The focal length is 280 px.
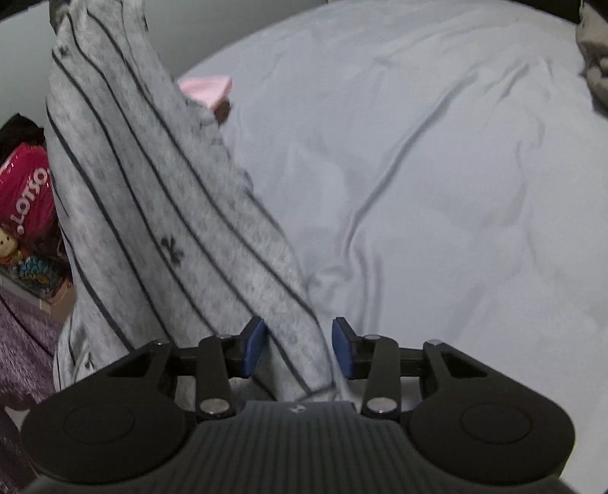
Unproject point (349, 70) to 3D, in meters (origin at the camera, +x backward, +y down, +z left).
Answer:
(-0.348, -0.269, -0.068)

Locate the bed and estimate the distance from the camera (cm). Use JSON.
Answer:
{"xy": [437, 182], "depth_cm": 20.4}

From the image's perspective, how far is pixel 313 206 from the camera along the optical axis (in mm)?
228

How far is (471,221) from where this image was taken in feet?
0.587

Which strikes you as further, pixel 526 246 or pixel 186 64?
pixel 186 64

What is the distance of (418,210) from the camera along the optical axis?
196 millimetres

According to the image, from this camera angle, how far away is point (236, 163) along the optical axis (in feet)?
0.955

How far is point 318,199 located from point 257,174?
0.258 ft

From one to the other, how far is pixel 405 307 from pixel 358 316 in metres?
0.030

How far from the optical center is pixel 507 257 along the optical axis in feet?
0.518

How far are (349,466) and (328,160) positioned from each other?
0.246 m

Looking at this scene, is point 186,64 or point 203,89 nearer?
point 203,89

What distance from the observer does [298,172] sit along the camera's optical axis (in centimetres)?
25.6

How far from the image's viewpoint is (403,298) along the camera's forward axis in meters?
0.167

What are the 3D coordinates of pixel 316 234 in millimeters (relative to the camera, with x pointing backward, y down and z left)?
(-212, -14, -10)

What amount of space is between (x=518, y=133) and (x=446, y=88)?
10.6 cm

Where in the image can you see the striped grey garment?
[151, 197]

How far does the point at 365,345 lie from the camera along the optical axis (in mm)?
98

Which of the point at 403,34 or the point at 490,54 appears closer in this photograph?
the point at 490,54
